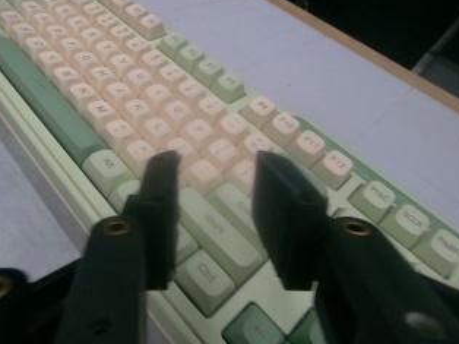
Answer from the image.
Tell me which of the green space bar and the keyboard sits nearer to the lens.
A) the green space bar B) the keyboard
A) the green space bar
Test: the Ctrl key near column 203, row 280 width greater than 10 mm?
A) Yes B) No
A) Yes
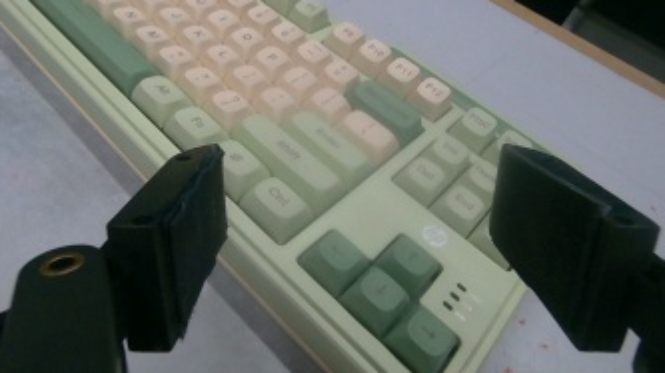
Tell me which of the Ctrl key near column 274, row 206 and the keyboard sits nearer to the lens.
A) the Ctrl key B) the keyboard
A) the Ctrl key
